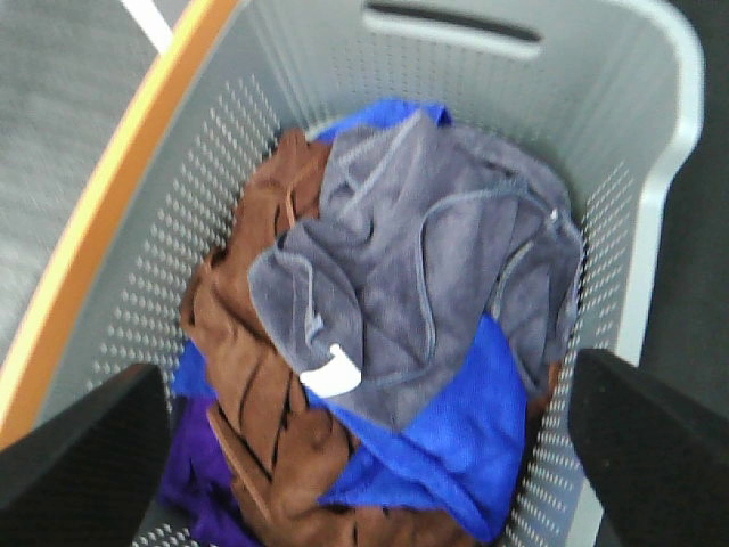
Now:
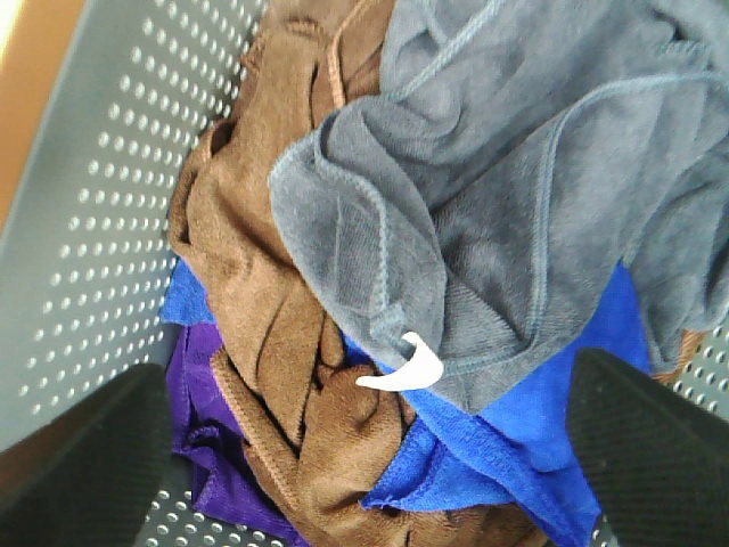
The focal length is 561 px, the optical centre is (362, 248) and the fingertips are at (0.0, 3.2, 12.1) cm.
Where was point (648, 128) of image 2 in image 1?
[476, 222]
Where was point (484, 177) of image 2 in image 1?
[388, 264]
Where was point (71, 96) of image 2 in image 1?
[132, 216]
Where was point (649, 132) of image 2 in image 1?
[477, 225]
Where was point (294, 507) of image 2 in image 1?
[270, 522]
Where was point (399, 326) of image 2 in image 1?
[327, 340]
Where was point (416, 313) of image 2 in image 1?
[339, 334]
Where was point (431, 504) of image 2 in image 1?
[370, 498]
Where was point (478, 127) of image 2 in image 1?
[382, 235]
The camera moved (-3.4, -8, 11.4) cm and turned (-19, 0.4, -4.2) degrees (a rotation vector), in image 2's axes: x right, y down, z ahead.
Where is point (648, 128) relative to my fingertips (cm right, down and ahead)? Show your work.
Match in image 1: (476, 222)
Lens distortion: small
Without the rotation = (476, 222) rotated by (19, -0.4, 4.2) degrees = (489, 35)
Disparity in x = 489 − 648 = -159 px
Pixels from centre = 489 − 362 = 127 px
Depth = (focal length × move right − pixels from centre × move ahead) ÷ disparity = (561 × (-3.4) − 127 × 11.4) ÷ (-159) = (-1907.4 − 1447.8) ÷ (-159) = -3355.2 ÷ (-159) = 21.1 cm
Right of the camera ≈ 10.6 cm
Down from the camera ≈ -4.5 cm
From the fingertips = (right, down, depth) − fingertips = (10.6, -4.5, 21.1) − (0.0, 3.2, 12.1) = (10.6, -7.7, 9.0) cm
Between the fingers? no
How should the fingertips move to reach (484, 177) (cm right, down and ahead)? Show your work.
Match in image 1: (388, 264)
Lens distortion: small
Without the rotation = (388, 264) rotated by (19, -0.4, 4.2) degrees = (391, 75)
Disparity in y = 75 − 177 = -102 px
Pixels from centre = 75 − 248 = -173 px
Depth = (focal length × move down − pixels from centre × move ahead) ÷ disparity = (561 × (-8) − (-173) × 11.4) ÷ (-102) = (-4488 − (-1972.2)) ÷ (-102) = -2515.8 ÷ (-102) = 24.7 cm
Right of the camera = (x − centre x) × depth ÷ focal length = (484 − 362) × 24.7 ÷ 561 = 5.4 cm
Down from the camera = (y − centre y) × depth ÷ focal length = (177 − 248) × 24.7 ÷ 561 = -3.1 cm
From the fingertips = (right, down, depth) − fingertips = (5.4, -3.1, 24.7) − (0.0, 3.2, 12.1) = (5.4, -6.3, 12.6) cm
Between the fingers? no
